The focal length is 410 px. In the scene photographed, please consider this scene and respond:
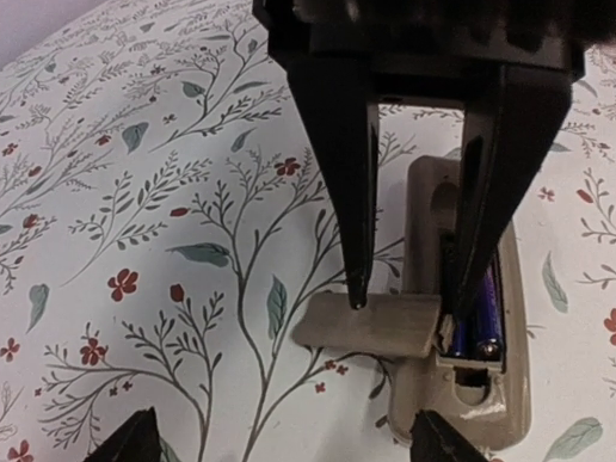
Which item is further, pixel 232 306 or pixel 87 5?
pixel 87 5

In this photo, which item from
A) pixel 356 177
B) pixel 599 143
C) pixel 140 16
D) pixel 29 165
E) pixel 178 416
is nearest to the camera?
pixel 356 177

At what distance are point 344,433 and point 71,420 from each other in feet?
0.35

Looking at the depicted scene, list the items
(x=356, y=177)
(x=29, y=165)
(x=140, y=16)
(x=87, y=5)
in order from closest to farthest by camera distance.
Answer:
(x=356, y=177)
(x=29, y=165)
(x=140, y=16)
(x=87, y=5)

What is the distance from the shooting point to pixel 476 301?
130 mm

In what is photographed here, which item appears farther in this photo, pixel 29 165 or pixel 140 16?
pixel 140 16

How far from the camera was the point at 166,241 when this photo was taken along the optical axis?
0.19 meters

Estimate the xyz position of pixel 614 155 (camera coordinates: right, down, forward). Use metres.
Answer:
(0.199, -0.047, 0.210)

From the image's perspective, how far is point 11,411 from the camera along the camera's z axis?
13.4cm

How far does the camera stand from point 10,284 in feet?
0.58

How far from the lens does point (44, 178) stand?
23.3cm

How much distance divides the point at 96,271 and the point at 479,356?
172 mm

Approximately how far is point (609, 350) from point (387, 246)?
111 mm

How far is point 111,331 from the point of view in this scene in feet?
0.52

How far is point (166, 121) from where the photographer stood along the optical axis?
259 millimetres

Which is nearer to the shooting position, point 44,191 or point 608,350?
point 608,350

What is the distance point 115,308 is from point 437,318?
0.14 m

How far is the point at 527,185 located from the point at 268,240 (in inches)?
4.64

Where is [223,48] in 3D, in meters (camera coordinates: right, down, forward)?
(-0.073, -0.161, 0.328)

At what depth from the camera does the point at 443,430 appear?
8.1 cm

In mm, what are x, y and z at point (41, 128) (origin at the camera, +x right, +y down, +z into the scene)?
(-218, -85, 278)

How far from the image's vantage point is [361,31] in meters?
0.09

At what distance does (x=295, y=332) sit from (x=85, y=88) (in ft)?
0.98
